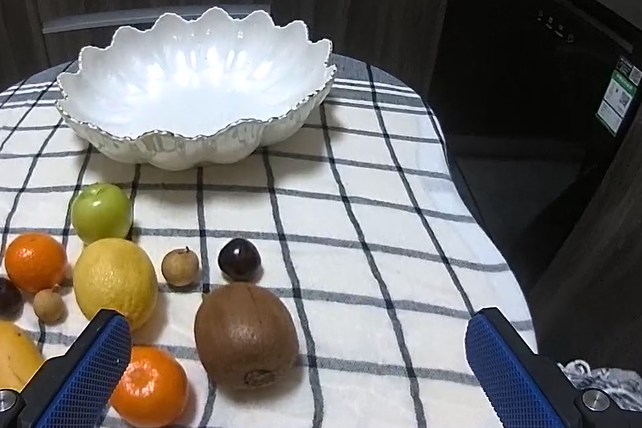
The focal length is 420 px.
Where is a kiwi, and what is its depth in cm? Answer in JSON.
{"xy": [246, 336], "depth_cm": 19.8}
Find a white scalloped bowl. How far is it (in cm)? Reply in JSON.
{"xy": [191, 92], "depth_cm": 47.2}
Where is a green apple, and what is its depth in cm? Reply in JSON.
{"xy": [102, 210], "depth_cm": 27.5}
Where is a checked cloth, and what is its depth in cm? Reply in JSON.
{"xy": [359, 267], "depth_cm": 29.5}
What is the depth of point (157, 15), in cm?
87.3
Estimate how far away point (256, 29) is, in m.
0.49
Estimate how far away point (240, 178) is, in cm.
36.5
